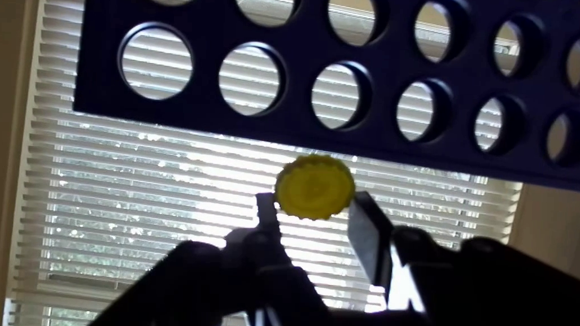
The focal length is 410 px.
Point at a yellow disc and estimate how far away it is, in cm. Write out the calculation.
Location: (316, 184)
Edge pixels: (276, 183), (354, 191)
Span in the image = sqrt((354 - 276)**2 + (191 - 183)**2) = 78 px
Real span ~ 3.1 cm
Distance from the camera = focal length * real span / span in the image = 410 * 3.1 / 78 = 16.3 cm
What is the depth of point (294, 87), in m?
0.156
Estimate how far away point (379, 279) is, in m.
0.137
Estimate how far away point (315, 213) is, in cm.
16.6
